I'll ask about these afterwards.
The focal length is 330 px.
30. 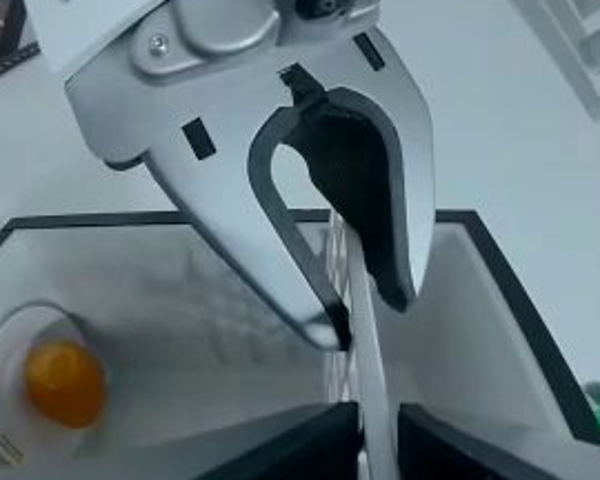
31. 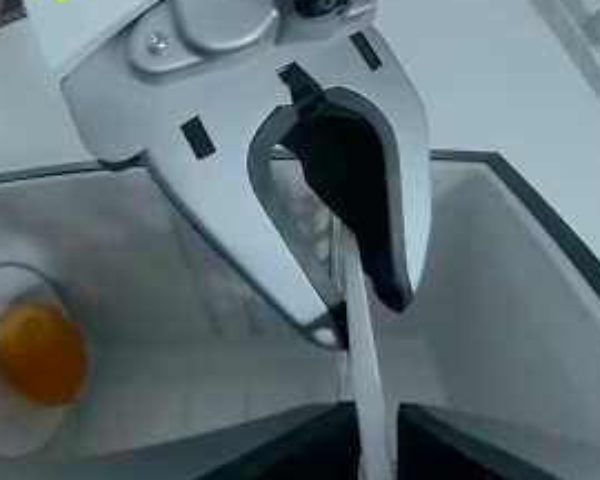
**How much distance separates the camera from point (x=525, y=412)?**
0.148 m.

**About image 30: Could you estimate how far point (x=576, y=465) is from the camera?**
0.050 m.

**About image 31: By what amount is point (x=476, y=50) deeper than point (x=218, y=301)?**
0.476 m.

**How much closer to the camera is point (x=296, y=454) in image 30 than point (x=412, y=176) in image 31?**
0.046 m.

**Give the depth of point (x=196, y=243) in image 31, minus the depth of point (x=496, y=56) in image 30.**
-0.546 m.

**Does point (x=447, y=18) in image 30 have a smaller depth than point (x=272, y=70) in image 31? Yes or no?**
No.

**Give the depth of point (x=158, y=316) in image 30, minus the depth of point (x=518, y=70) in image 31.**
-0.445 m.

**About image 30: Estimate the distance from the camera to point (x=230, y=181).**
0.099 m.

